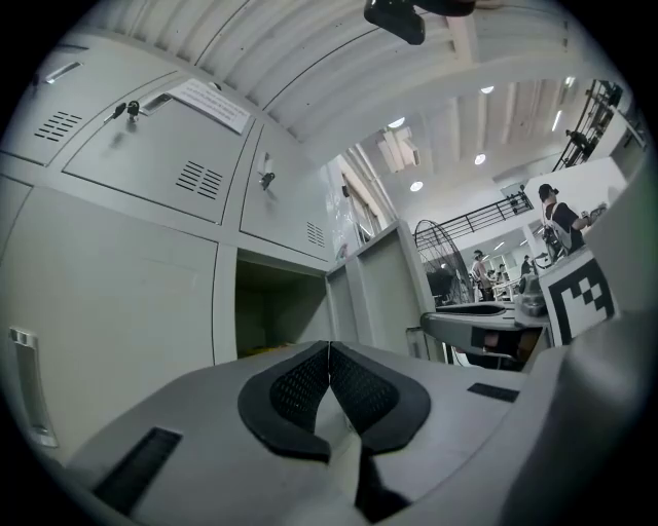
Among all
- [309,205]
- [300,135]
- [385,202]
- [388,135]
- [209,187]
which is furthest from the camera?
[385,202]

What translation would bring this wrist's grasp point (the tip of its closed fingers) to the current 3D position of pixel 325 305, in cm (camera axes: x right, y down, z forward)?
(-2.3, 6.4, 32.3)

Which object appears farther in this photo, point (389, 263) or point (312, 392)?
point (389, 263)

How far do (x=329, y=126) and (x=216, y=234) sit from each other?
1.71 meters

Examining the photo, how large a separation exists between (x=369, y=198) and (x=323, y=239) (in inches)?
199.94

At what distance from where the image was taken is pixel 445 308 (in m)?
0.17

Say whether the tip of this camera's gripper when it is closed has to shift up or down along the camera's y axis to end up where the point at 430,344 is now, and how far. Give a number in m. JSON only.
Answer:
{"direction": "down", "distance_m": 0.054}

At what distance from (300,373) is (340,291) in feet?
1.01

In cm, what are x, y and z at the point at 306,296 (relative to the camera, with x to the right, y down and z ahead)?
(-7.6, 10.2, 48.5)

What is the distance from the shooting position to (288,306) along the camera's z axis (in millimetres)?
534

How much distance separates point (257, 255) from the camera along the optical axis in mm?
252

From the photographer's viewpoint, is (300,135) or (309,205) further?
(300,135)

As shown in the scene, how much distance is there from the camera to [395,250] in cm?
24.7

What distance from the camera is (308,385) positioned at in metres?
0.08

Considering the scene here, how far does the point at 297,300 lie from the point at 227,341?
1.135 ft

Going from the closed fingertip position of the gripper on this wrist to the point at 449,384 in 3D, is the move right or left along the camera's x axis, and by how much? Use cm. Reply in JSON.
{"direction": "right", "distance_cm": 4.0}

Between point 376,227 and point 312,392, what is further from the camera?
point 376,227

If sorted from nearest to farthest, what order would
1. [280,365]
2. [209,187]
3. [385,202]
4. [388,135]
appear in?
1. [280,365]
2. [209,187]
3. [388,135]
4. [385,202]

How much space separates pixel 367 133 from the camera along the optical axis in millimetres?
1236

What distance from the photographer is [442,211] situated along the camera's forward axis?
164.19 inches

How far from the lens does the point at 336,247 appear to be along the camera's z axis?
53.7cm

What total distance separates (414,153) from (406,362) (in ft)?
17.20

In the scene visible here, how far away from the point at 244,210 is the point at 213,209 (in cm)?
5.7

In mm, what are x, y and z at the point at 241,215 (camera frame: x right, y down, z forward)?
(-154, -85, 240)

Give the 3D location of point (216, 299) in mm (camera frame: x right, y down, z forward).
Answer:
(-147, 45, 172)

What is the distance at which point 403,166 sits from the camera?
414.9cm

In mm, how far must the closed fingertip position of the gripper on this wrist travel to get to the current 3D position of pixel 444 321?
107
